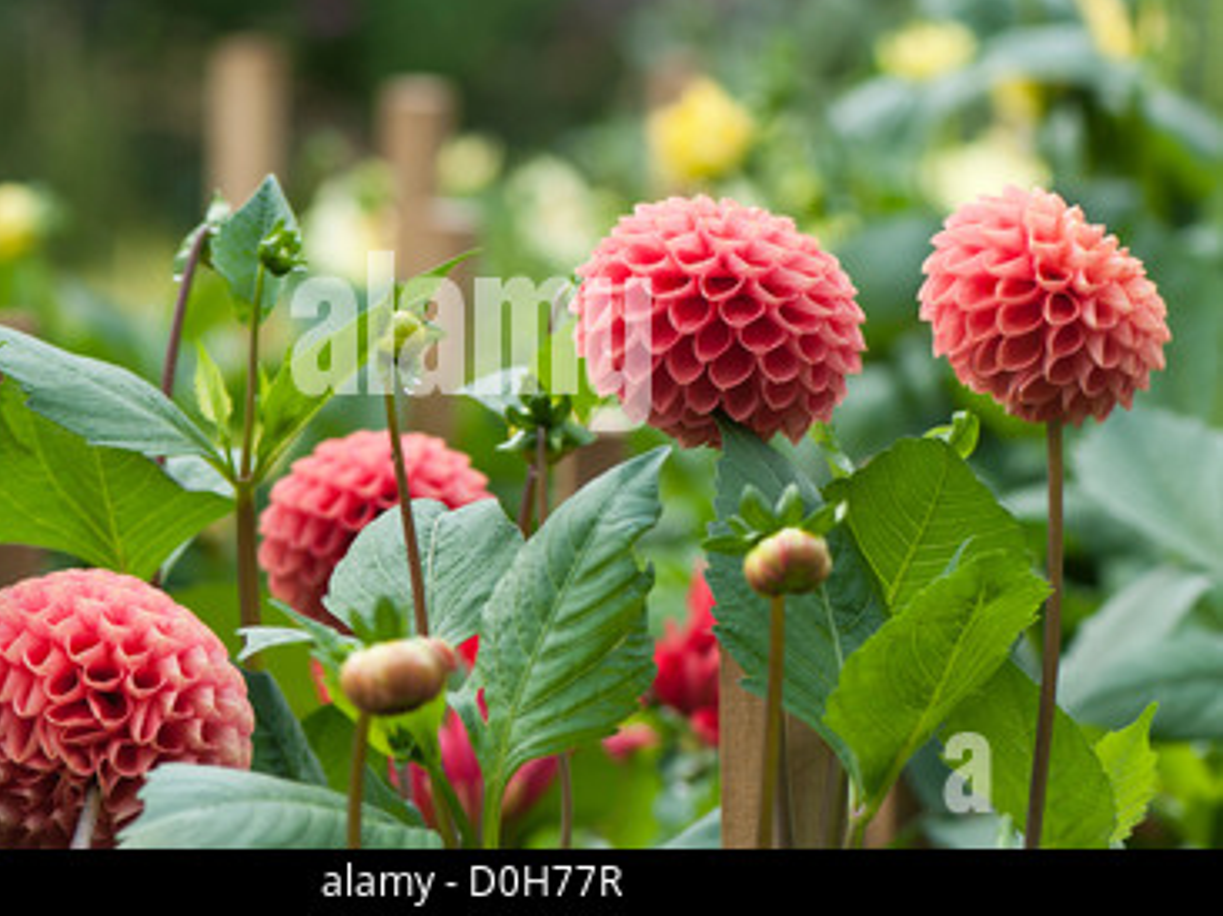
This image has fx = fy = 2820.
(1) Compute the depth of the green stem at pixel column 1050, row 636 in camera coordinates. (Unit: centimetres)
Solution: 74.4 cm
(2) Compute the depth of the pompon dahlia bloom at pixel column 75, row 707 in camera coordinates. (Unit: centimetres)
Solution: 74.8 cm
(3) Compute the depth of the serrated green leaf at pixel column 569, row 626 in camera coordinates. (Unit: centimetres)
Solution: 73.1 cm
(4) Compute the depth of the spot at pixel column 121, row 690 in camera coordinates. (Unit: centimetres)
Solution: 75.0 cm
(5) Compute the depth of the spot at pixel column 21, row 750 in camera coordinates. (Unit: centimetres)
Solution: 74.3 cm
